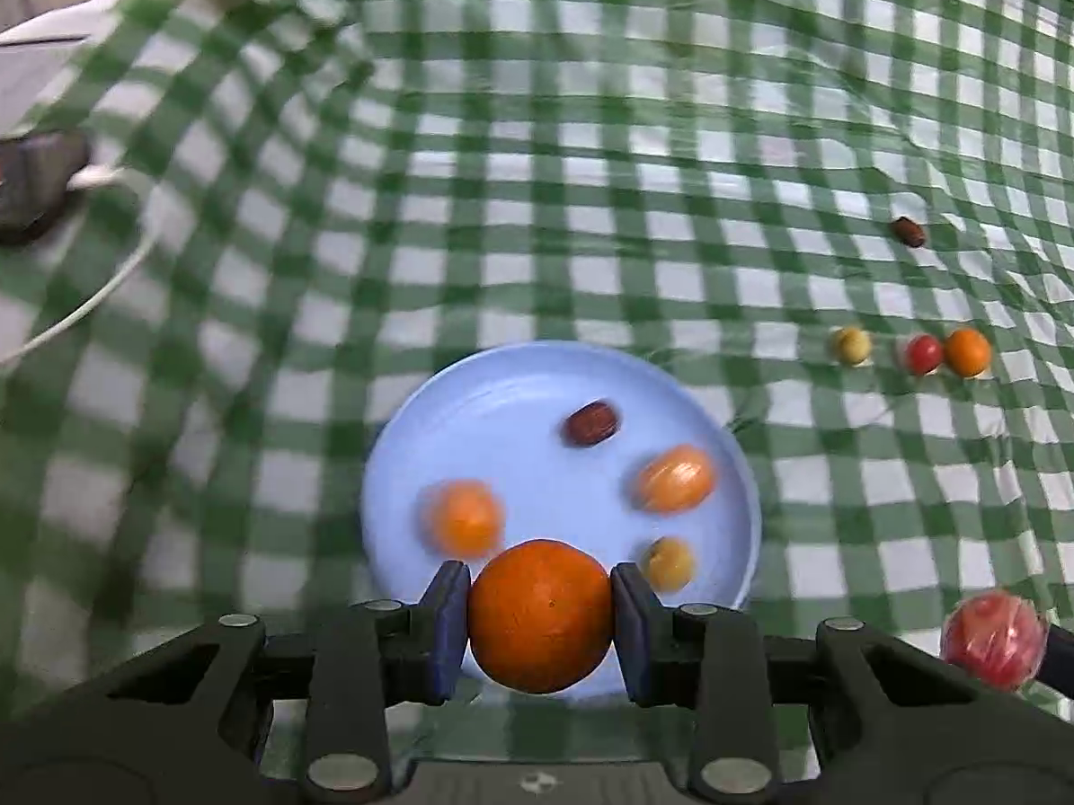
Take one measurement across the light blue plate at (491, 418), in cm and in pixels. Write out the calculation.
Actual size ≈ 20.1 cm
Opposite edges: (365, 469), (751, 476)
Size in pixels = √((751 − 365)² + (476 − 469)²) = 386 px
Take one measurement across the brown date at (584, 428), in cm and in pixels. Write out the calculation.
Actual size ≈ 3.1 cm
Opposite edges: (566, 438), (615, 411)
Size in pixels = √((615 − 566)² + (438 − 411)²) = 56 px
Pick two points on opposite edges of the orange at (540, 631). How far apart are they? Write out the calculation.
Actual size ≈ 3.3 cm
Opposite edges: (540, 540), (540, 693)
Size in pixels = 693 − 540 = 153 px
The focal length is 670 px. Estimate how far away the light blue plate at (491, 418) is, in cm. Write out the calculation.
Depth = focal length × actual size / size in pixels = 670 × 20.1 / 386 = 34.9 cm
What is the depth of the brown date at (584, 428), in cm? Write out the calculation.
Depth = focal length × actual size / size in pixels = 670 × 3.1 / 56 = 37.1 cm
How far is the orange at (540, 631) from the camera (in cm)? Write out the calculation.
Depth = focal length × actual size / size in pixels = 670 × 3.3 / 153 = 14.5 cm
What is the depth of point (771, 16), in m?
0.519
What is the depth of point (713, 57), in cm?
53.8
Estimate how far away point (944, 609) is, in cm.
32.2
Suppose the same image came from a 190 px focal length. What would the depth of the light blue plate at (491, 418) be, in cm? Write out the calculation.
Depth = focal length × actual size / size in pixels = 190 × 20.1 / 386 = 9.9 cm
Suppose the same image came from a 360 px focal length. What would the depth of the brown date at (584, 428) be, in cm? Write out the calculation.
Depth = focal length × actual size / size in pixels = 360 × 3.1 / 56 = 19.9 cm
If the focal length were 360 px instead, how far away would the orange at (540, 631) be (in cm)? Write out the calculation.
Depth = focal length × actual size / size in pixels = 360 × 3.3 / 153 = 7.8 cm
